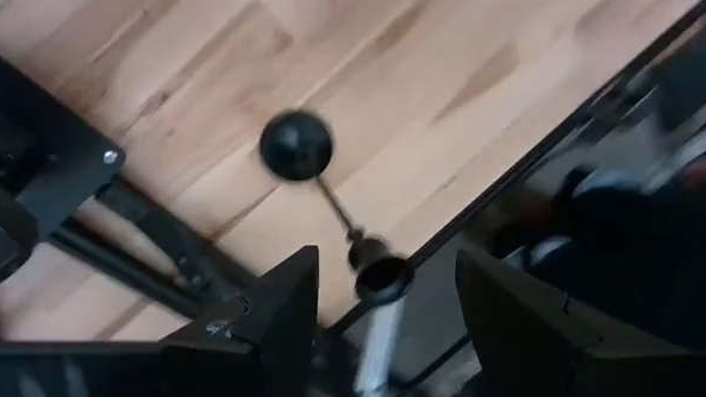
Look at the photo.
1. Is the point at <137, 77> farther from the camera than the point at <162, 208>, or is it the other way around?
the point at <162, 208>
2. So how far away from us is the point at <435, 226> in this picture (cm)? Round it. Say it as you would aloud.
forty-seven centimetres
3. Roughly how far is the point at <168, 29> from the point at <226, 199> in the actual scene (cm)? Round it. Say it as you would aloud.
fifteen centimetres
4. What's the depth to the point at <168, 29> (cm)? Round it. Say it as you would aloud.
twenty-nine centimetres
